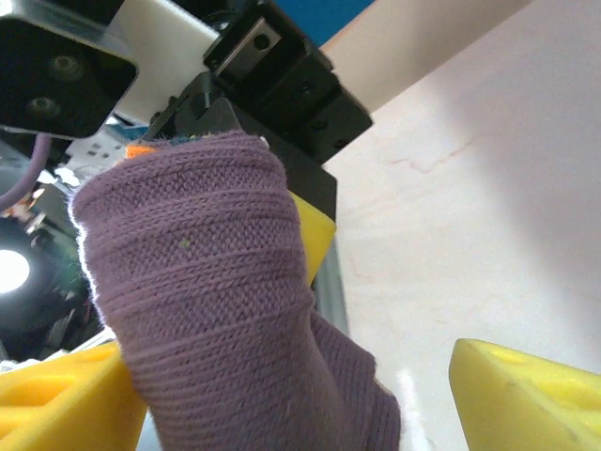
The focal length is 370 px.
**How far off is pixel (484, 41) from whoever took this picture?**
0.560 metres

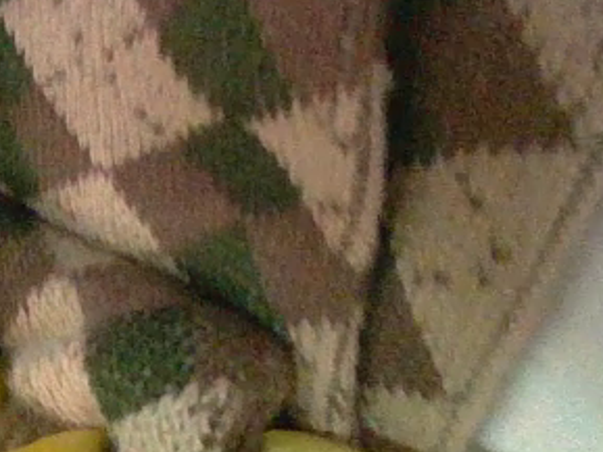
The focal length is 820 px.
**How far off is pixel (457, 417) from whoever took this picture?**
0.087 metres

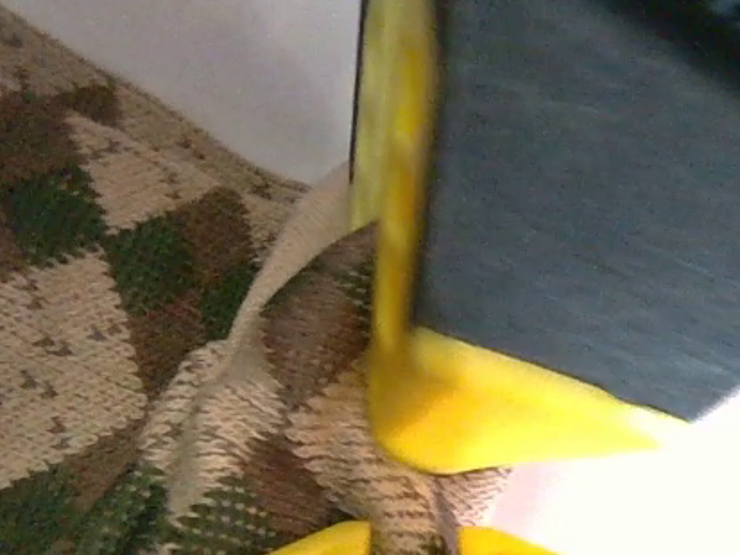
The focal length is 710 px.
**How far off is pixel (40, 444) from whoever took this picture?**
0.097 metres

